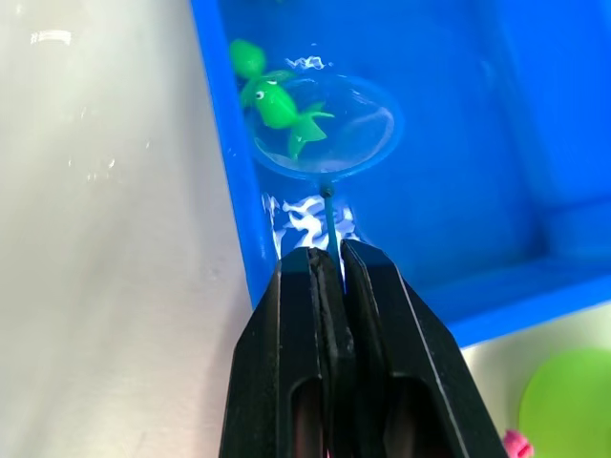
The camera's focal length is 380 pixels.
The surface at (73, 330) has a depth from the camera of 193 mm.
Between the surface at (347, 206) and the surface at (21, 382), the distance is 186 mm.
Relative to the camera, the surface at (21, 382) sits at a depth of 185 mm.
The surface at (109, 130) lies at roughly 213 mm from the camera.
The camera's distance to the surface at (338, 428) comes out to 60 mm.
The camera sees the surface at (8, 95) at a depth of 209 mm.
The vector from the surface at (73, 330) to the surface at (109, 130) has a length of 112 mm.
